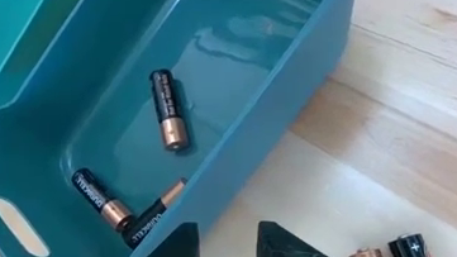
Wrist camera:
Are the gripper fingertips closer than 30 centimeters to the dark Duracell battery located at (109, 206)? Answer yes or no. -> yes
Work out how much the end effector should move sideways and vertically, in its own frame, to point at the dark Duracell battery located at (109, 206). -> left: 5.4 centimeters / down: 4.7 centimeters
